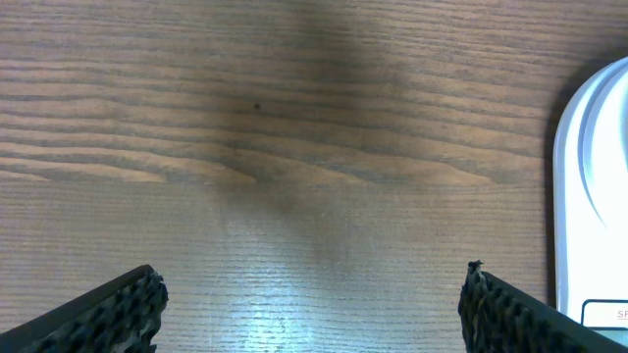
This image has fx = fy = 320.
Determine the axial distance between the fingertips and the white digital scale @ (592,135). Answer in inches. 4.5 inches.
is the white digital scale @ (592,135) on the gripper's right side Yes.
